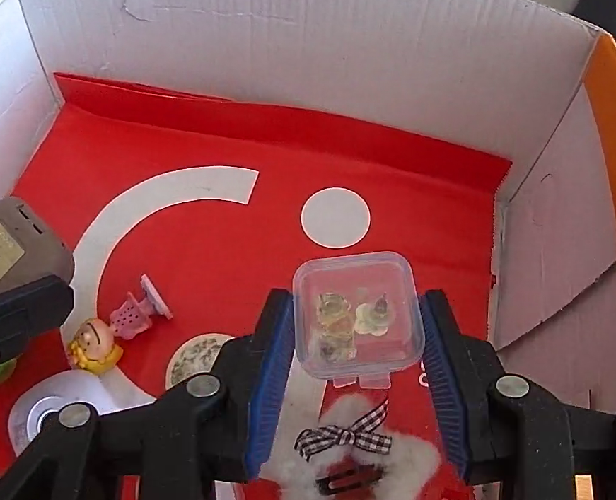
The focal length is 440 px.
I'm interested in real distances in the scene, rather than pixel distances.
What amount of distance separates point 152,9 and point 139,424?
0.567 ft

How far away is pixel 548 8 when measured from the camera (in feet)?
0.397

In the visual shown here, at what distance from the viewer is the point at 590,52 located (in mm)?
125

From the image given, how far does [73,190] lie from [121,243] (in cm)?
4.6

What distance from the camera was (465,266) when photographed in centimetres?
19.3

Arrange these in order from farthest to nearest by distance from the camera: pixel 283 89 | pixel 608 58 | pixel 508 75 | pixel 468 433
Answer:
1. pixel 283 89
2. pixel 508 75
3. pixel 608 58
4. pixel 468 433

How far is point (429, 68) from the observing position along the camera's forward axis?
161 mm

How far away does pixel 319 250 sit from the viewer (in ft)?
0.651

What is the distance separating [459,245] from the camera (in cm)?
19.7

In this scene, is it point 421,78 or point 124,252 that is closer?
point 421,78

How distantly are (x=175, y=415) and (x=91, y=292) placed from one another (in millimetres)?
135

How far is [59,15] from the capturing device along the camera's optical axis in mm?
174

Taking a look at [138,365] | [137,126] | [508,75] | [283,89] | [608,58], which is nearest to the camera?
[608,58]

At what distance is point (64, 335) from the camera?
17.3cm

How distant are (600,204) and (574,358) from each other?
51 millimetres

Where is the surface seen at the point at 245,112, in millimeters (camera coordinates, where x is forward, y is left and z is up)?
(205, 31, 66)

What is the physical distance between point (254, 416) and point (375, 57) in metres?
0.145

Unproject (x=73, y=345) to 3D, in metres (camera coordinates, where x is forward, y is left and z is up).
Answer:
(0.155, 0.094, -0.041)

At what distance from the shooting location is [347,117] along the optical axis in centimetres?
19.6

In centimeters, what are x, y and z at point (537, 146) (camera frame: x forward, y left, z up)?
(17.4, -10.4, 4.5)

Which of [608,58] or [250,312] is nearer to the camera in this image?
[608,58]

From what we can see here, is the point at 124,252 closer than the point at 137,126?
Yes
